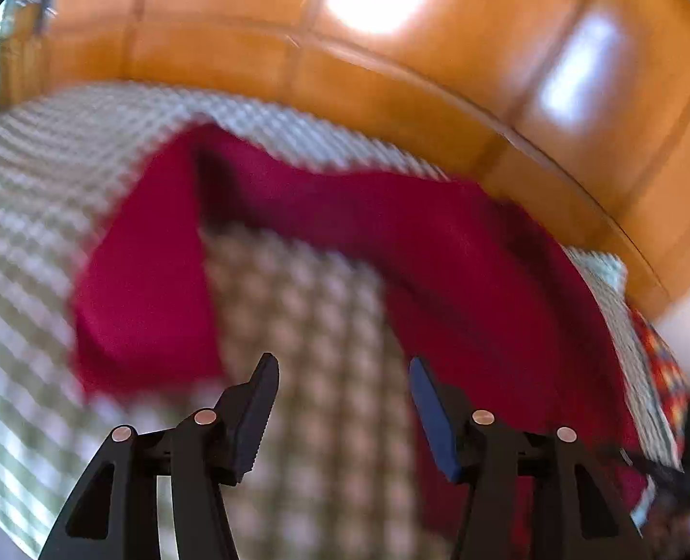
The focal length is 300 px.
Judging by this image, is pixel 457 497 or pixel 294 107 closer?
pixel 457 497

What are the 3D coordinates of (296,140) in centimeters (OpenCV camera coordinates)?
(-6.4, -18.6, 36.3)

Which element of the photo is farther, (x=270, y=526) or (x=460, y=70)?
(x=460, y=70)

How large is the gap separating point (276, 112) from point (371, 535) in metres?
0.517

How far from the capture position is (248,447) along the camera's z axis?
7.1 centimetres

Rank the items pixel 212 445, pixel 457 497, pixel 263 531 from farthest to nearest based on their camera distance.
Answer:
pixel 457 497 > pixel 263 531 > pixel 212 445

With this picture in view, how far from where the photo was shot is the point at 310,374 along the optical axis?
17.8cm

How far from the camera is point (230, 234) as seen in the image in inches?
8.78

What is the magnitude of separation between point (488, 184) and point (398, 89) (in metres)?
0.253

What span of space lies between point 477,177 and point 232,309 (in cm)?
51.2

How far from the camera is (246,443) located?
7.1 centimetres

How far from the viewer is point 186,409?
131 millimetres

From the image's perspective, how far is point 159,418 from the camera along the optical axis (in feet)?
0.401

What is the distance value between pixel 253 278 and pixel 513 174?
52.9cm

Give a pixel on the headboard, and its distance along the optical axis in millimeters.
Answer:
[393, 76], 399 millimeters

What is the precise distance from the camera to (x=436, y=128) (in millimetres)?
456

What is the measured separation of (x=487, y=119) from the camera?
0.424 meters

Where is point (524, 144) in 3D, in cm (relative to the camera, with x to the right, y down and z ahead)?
(33.5, -25.7, 44.3)
